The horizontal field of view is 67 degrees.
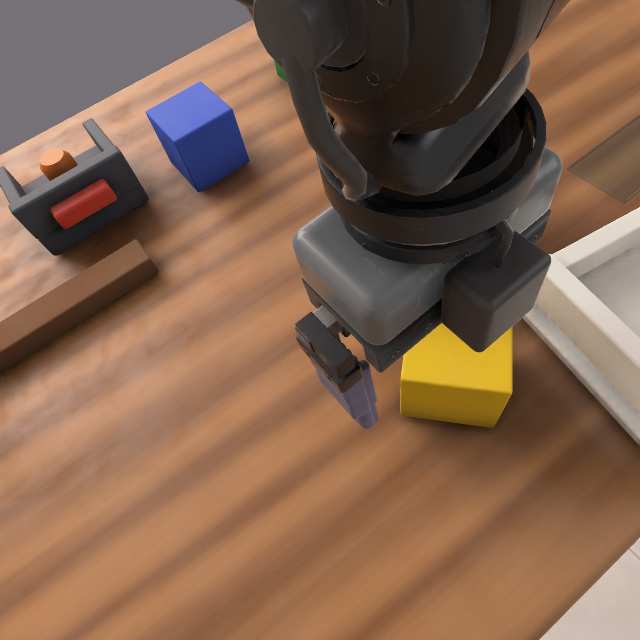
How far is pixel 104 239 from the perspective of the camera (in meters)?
0.483

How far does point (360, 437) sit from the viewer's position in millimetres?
346

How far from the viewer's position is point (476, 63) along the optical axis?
0.086 meters

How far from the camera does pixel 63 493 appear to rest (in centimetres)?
35.6

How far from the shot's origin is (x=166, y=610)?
307 mm

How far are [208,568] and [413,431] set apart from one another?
0.165 metres

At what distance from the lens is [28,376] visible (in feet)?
1.353

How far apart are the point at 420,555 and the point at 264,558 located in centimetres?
10.0

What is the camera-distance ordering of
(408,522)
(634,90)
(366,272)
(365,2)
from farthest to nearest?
(634,90) > (408,522) > (366,272) > (365,2)

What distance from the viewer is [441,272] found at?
0.541 ft

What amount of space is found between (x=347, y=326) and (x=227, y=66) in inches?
21.38

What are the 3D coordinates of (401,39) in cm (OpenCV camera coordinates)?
(1.4, -4.9, 8.4)

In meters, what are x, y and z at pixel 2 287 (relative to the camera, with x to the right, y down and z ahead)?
(-0.308, -0.032, 0.469)

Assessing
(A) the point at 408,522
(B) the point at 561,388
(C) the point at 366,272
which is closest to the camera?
(C) the point at 366,272

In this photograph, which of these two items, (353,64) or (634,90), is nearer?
(353,64)

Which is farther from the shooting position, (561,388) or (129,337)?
(129,337)

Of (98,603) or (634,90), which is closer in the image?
(98,603)

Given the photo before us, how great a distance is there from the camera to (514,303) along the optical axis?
6.63 inches

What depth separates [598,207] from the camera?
419 mm

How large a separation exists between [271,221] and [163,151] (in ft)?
0.579

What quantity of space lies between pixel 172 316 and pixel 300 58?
36.0 cm

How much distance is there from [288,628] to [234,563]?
5.1cm

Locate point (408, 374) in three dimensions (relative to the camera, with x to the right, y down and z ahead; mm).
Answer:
(54, 33, 296)
